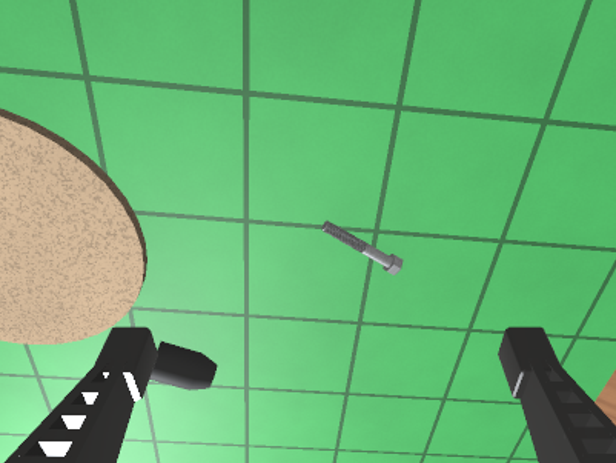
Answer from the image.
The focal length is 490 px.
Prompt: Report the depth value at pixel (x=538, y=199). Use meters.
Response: 0.155m

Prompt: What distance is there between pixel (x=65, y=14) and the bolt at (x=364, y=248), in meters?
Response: 0.107m

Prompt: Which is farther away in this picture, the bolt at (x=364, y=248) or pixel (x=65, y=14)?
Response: the bolt at (x=364, y=248)

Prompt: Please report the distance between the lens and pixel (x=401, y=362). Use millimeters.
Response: 202mm

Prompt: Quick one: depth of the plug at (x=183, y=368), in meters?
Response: 0.189m

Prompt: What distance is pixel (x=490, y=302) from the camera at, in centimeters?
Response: 18.1cm

